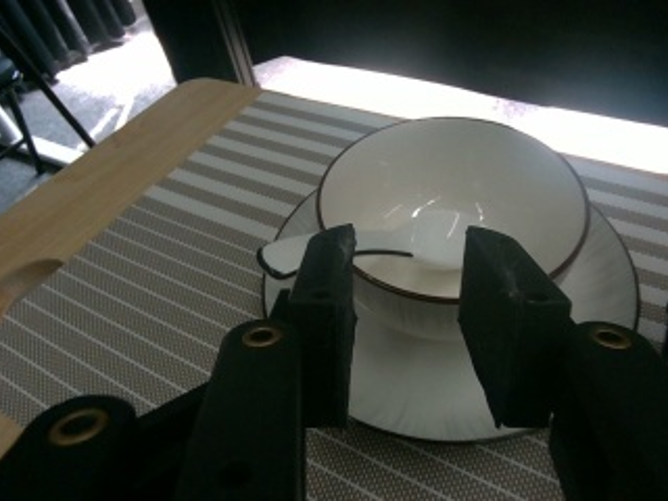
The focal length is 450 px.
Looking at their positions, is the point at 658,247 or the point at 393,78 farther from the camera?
the point at 393,78

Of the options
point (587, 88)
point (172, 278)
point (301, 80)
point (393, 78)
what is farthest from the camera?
point (301, 80)

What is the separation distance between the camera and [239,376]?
0.207 ft

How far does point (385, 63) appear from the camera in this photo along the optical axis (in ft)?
4.187

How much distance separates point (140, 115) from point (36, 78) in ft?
2.992

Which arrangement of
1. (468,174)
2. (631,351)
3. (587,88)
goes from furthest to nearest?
(587,88) > (468,174) > (631,351)

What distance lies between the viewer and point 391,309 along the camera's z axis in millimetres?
177

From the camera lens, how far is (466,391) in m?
0.200

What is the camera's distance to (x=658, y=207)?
0.865ft

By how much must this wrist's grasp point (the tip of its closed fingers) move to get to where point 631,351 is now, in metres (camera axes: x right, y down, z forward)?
(0.026, 0.007, -0.049)

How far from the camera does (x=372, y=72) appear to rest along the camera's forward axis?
1.321m

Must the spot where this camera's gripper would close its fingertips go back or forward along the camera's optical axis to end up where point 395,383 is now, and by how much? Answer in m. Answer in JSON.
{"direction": "forward", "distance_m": 0.095}

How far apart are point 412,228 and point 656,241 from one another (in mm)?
150

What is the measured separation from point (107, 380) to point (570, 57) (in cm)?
113.3

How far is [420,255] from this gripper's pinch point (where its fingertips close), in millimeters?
95

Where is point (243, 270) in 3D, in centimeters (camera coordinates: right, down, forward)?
(-5.4, 1.2, 27.8)

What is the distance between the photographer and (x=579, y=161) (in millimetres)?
300

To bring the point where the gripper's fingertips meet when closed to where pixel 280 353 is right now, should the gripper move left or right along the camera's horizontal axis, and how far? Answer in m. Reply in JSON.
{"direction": "left", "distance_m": 0.026}

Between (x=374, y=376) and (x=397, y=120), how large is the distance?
0.732 feet

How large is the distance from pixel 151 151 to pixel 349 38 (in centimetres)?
105.2

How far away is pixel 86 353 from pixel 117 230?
0.095 m

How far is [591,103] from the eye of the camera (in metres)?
1.055

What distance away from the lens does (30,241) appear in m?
0.324

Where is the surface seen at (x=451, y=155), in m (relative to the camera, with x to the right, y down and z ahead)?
(0.060, -0.048, 0.227)

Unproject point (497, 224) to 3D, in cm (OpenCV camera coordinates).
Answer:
(8.1, -1.3, 21.8)

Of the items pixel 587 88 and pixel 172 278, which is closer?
pixel 172 278
